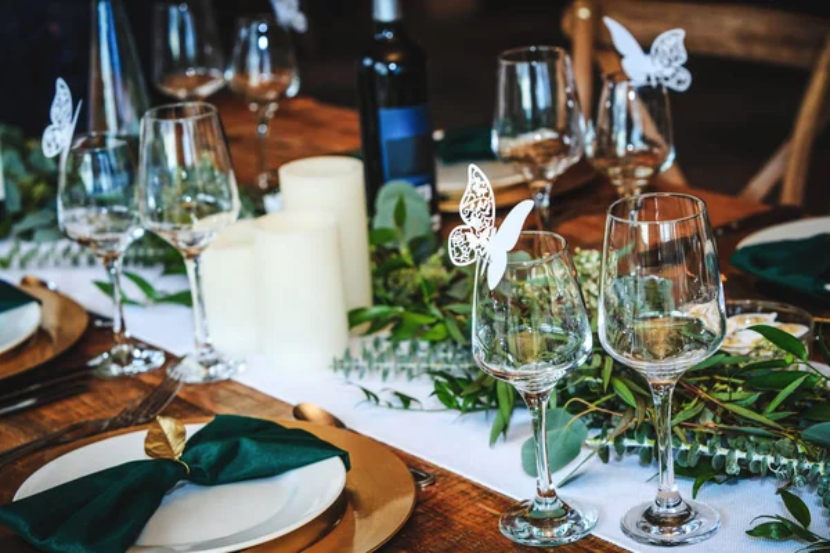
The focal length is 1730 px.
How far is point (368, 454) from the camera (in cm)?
120.2
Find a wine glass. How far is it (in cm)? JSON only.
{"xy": [663, 332], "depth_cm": 108.6}
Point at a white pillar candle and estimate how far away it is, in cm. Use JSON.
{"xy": [299, 289], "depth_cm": 138.8}
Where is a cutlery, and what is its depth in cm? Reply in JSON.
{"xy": [338, 423], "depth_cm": 127.8}
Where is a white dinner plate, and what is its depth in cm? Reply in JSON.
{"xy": [208, 505], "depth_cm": 114.5}
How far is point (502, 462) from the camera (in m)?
1.224
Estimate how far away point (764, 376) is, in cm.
117.9
